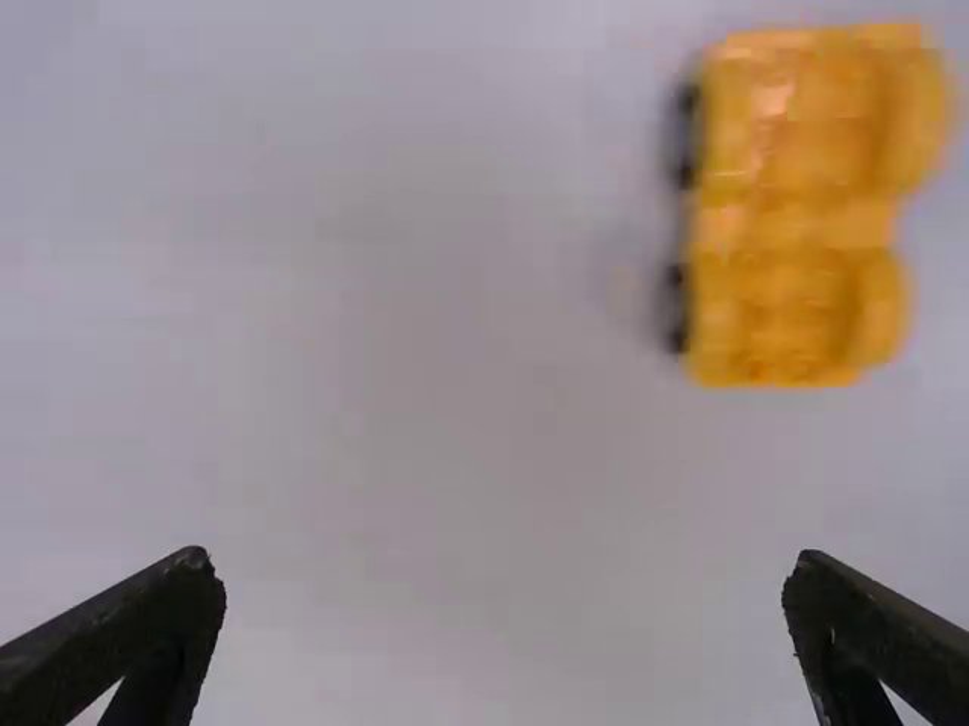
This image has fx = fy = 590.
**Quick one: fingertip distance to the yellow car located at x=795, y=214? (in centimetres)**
11.7cm.

